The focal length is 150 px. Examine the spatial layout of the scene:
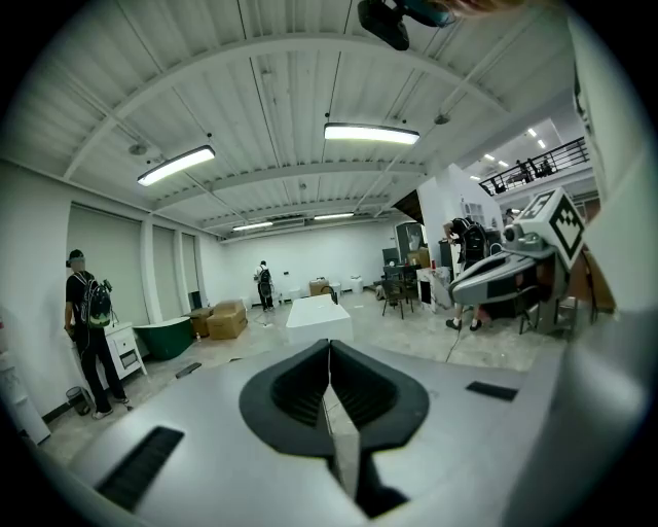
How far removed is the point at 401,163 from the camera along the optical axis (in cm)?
268.3

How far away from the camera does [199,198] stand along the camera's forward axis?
8.621ft

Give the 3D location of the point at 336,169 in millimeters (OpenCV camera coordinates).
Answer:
(137, -1665, 2507)

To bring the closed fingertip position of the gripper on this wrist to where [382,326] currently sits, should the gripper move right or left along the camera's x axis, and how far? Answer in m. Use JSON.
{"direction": "right", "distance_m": 0.957}

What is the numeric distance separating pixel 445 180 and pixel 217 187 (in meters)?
4.22

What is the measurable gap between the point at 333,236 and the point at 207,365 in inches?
187.07

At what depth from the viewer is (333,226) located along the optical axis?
17.144 ft

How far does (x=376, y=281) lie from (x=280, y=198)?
164.15 inches

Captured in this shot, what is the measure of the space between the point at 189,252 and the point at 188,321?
2225mm

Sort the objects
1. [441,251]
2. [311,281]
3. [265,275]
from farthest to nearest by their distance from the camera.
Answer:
[311,281]
[265,275]
[441,251]

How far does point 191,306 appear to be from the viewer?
370.9cm

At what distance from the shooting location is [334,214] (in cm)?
463.3

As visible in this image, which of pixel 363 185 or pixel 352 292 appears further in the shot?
pixel 352 292

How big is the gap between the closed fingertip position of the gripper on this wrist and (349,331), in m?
1.87

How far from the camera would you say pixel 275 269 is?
518.3 centimetres

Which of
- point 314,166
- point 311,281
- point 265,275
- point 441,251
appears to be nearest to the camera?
point 314,166

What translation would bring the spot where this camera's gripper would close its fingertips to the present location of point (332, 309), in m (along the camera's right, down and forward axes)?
(0.044, 0.608, 2.070)

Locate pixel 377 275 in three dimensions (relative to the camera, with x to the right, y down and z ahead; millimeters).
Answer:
(1779, 438, 5511)

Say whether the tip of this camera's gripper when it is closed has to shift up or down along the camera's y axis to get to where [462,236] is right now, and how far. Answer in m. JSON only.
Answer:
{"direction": "up", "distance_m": 0.404}

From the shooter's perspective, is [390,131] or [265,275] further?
[265,275]

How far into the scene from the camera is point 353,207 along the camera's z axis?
4.46 metres

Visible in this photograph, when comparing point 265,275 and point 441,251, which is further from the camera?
point 265,275

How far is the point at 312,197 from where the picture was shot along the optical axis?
12.806ft

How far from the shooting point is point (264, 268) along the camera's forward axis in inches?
178.83

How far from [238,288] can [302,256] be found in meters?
2.64

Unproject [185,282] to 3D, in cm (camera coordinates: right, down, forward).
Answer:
(-372.5, 50.0, 318.7)

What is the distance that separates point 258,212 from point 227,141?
2654 millimetres
